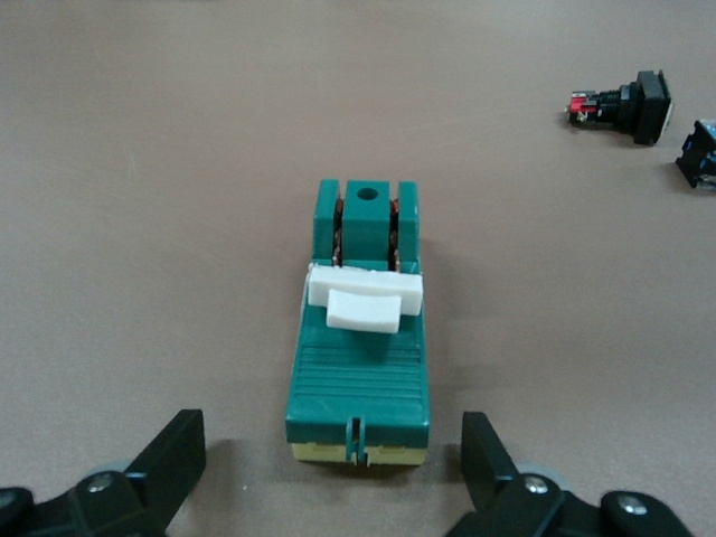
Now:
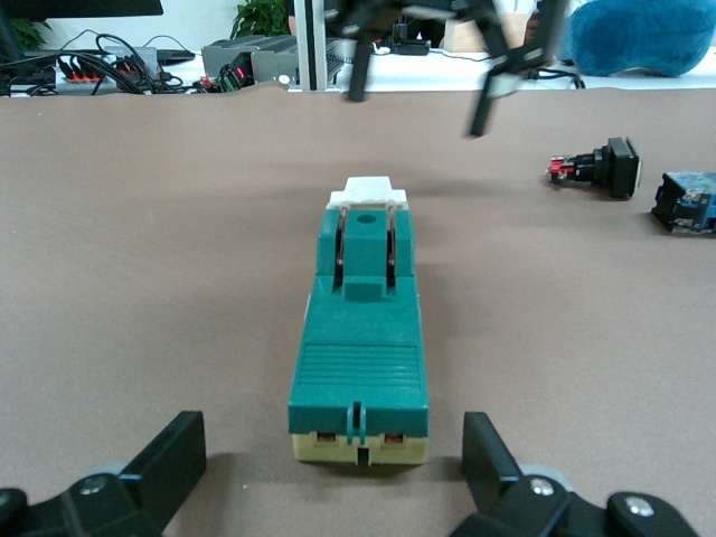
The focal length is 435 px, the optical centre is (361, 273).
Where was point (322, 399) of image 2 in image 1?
[321, 415]
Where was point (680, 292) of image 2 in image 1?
[697, 264]
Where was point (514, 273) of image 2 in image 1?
[523, 239]
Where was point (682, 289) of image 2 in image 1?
[699, 260]
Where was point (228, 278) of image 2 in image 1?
[221, 242]
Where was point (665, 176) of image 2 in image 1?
[697, 123]
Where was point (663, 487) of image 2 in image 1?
[657, 489]
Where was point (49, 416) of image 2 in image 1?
[46, 407]
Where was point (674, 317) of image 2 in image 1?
[687, 294]
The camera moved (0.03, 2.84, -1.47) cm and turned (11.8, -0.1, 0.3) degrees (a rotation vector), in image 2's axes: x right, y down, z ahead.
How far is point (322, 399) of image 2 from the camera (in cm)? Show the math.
Match in image 1: (321, 415)
Lens distortion: small
Corrected for the turn = (321, 415) rotated by (-11.8, 0.1, -0.3) degrees = (319, 523)
Parallax in y = 523 - 399 = 124 px
Pixels from centre = 523 - 273 = 250 px
Depth = (focal length * move down - pixels from centre * move ahead) / parallax = (435 * 2.84 - 250 * (-1.47)) / 124 = (1235.4 - (-367.5)) / 124 = 1602.9 / 124 = 12.9 cm
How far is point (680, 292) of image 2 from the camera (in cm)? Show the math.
Match in image 1: (697, 264)
Lens distortion: small
Corrected for the turn = (697, 264) rotated by (-11.8, 0.1, -0.3) degrees = (704, 353)
Parallax in y = 353 - 292 = 61 px
Pixels from centre = 353 - 273 = 80 px
Depth = (focal length * move down - pixels from centre * move ahead) / parallax = (435 * 2.84 - 80 * (-1.47)) / 61 = (1235.4 - (-117.6)) / 61 = 1353 / 61 = 22.2 cm
